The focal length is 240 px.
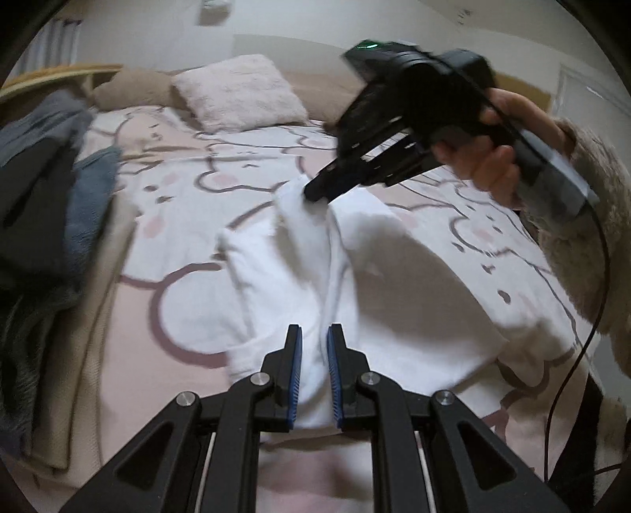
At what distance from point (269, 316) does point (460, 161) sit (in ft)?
0.523

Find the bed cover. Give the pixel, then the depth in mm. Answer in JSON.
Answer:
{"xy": [189, 190], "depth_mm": 323}

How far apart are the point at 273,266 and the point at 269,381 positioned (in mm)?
121

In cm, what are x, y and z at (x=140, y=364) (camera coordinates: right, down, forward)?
(-11.9, 6.3, 12.6)

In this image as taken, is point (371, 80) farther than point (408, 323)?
No

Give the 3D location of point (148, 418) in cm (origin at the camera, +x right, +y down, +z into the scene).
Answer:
(-9.9, 8.9, 10.1)

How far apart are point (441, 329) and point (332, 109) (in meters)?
0.962

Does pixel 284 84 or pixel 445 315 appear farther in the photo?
pixel 284 84

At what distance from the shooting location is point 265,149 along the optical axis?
1.592 ft

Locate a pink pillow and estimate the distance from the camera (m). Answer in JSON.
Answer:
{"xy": [241, 93], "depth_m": 0.574}

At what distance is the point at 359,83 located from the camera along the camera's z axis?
936mm

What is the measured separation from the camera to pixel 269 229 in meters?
0.220

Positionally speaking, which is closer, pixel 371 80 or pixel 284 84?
pixel 371 80

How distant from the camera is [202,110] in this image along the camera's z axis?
541 millimetres

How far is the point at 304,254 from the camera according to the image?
0.589ft

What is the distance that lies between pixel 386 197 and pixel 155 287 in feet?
1.141

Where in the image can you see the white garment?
(355, 276)

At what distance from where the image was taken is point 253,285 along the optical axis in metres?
0.180

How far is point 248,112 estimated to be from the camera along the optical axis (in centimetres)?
59.2

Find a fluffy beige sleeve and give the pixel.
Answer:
[588,223]

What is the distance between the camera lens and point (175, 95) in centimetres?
56.6
